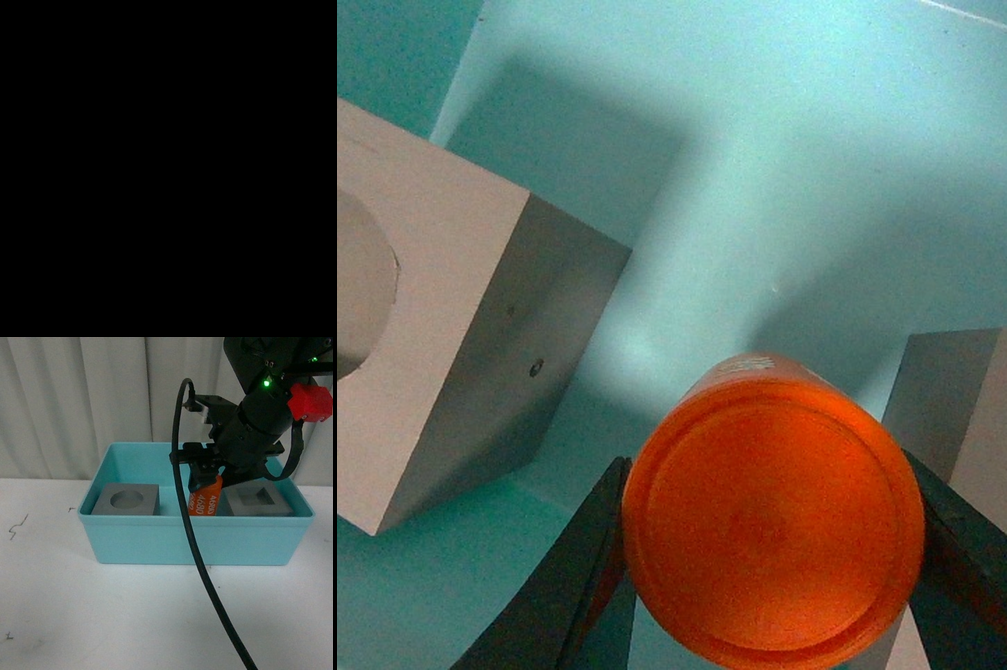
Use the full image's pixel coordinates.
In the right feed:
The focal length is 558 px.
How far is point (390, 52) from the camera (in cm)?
18.6
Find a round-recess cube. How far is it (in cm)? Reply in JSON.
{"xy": [399, 351], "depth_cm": 13.2}
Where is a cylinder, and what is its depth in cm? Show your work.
Pixel: (774, 521)
Edge pixels: (623, 520), (923, 520)
Span in pixels = 923 - 623 = 300 px
Actual span ≈ 4.4 cm
Depth = focal length * actual span / span in pixels = 558 * 4.4 / 300 = 8.2 cm
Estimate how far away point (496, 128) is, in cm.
21.7
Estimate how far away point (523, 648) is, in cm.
6.0
